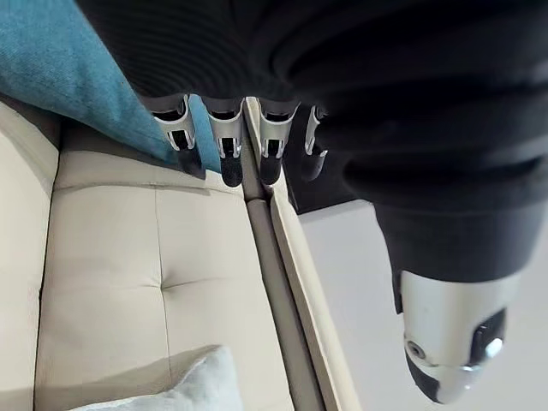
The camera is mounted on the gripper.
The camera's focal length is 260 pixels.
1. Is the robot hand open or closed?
The hand is open, with its thumb held apart from the fingers.
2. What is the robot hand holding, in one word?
Nothing
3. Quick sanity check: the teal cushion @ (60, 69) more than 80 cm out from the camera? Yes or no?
no
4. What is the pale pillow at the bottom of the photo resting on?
the cream sofa seat
